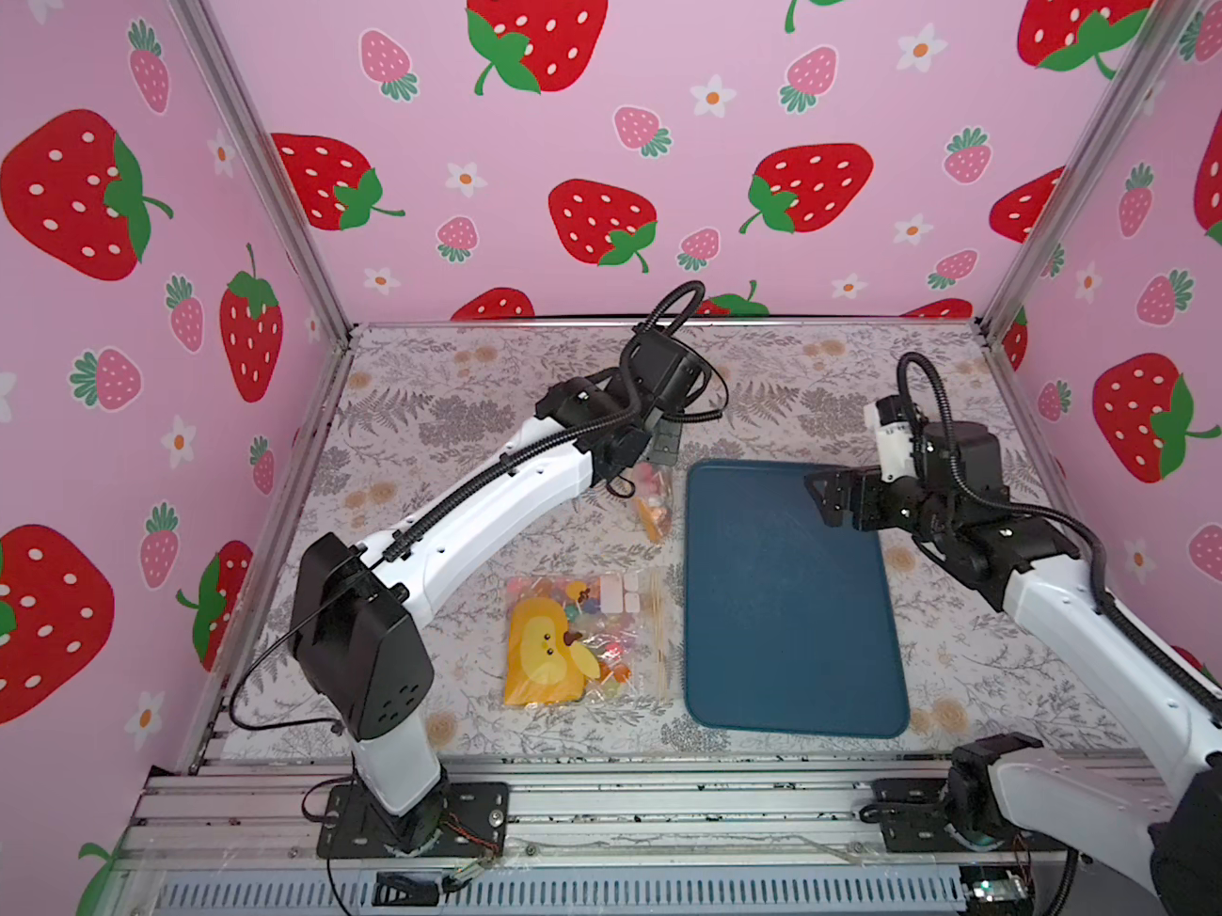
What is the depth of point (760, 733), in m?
0.81
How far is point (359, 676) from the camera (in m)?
0.45
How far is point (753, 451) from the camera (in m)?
1.07
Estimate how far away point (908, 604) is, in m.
0.92
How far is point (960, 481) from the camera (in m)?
0.62
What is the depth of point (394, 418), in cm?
111.7
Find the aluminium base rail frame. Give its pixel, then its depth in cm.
(818, 820), 76.9 cm
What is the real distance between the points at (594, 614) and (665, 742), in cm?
17.6
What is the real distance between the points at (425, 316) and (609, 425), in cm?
83.7
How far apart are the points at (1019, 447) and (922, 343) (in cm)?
24.1
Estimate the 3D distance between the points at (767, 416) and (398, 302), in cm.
67.8
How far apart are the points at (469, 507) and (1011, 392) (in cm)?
106.6
